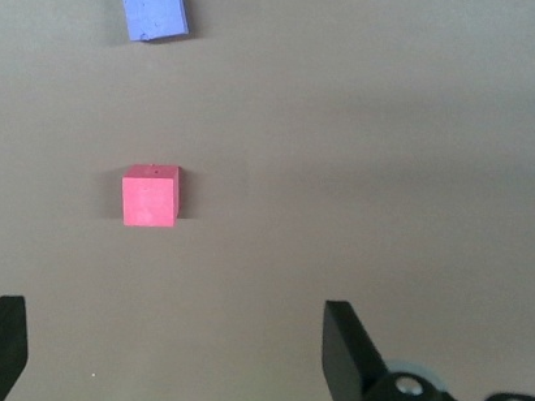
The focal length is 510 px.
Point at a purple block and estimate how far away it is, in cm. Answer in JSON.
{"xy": [155, 12], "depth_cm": 54.7}
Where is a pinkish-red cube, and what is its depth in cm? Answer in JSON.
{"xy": [149, 185], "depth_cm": 58.5}
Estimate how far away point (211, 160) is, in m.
0.633
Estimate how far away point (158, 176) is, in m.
0.590
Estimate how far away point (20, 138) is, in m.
0.637
